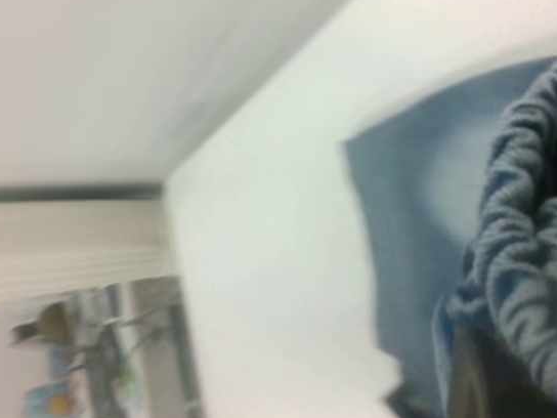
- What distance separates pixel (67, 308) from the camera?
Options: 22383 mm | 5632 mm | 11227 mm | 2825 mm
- 2825 mm
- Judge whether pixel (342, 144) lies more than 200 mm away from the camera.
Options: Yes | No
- Yes
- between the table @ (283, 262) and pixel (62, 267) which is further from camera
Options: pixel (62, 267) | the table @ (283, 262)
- pixel (62, 267)
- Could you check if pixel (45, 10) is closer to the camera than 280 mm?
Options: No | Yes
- No
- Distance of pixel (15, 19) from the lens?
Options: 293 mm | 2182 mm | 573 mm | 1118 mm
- 573 mm
